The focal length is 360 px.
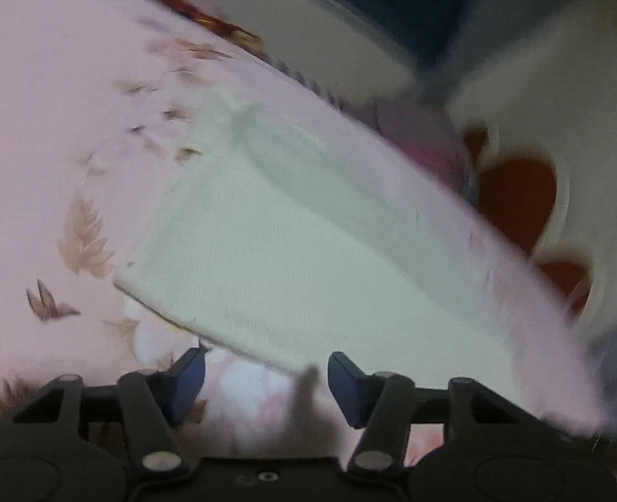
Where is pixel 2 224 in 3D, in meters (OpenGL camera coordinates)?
(-0.121, 0.013, -0.103)

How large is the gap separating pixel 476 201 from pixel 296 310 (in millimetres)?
1657

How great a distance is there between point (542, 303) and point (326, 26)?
5.370ft

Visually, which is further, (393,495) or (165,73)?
(165,73)

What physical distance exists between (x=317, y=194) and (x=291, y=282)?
114 millimetres

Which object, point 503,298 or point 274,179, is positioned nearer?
point 274,179

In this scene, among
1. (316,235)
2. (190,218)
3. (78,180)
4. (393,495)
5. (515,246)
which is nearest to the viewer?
(393,495)

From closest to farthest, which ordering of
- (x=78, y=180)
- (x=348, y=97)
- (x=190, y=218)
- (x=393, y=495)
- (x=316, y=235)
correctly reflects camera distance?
(x=393, y=495) → (x=78, y=180) → (x=190, y=218) → (x=316, y=235) → (x=348, y=97)

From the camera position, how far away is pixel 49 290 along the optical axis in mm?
105

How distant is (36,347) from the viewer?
0.09m

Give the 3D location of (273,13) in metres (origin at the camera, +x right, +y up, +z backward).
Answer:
(-0.148, 1.240, -1.550)

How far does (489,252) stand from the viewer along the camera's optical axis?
0.66m

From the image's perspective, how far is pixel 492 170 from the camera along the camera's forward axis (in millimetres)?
1597

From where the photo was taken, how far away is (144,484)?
4.8 centimetres

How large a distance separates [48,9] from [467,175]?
1.65 metres

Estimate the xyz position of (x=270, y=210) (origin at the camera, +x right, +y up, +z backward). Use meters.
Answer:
(-0.025, 0.026, -0.233)

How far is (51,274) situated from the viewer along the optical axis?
109 mm

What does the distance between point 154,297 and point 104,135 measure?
10.9 cm

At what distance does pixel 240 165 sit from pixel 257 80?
206 millimetres

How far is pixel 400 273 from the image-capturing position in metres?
0.31

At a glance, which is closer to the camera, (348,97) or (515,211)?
(515,211)

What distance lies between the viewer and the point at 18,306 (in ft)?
0.30

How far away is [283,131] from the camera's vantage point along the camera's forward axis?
33.4 centimetres
